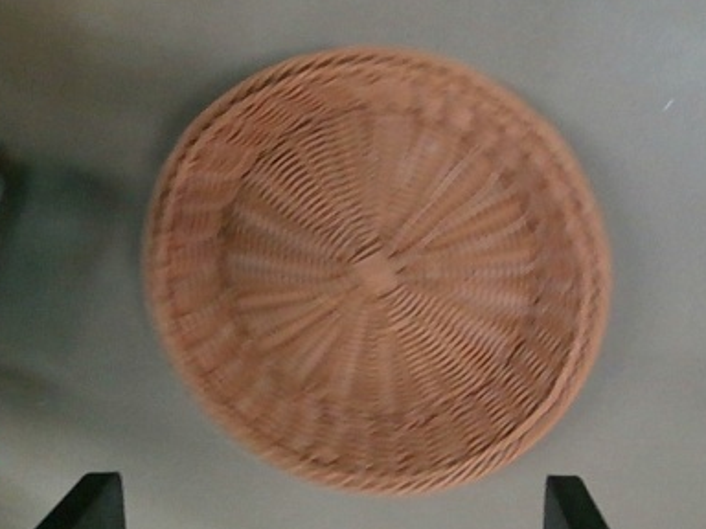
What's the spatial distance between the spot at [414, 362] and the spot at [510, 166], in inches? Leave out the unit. 6.0
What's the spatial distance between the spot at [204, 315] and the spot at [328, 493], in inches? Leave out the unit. 6.9
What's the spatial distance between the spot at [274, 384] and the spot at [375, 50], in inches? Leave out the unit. 9.7
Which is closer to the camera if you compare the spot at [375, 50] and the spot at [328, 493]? spot at [375, 50]
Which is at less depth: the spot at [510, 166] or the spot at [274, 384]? spot at [510, 166]
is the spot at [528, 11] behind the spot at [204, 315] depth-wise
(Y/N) N
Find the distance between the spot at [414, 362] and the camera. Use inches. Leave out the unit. 19.5
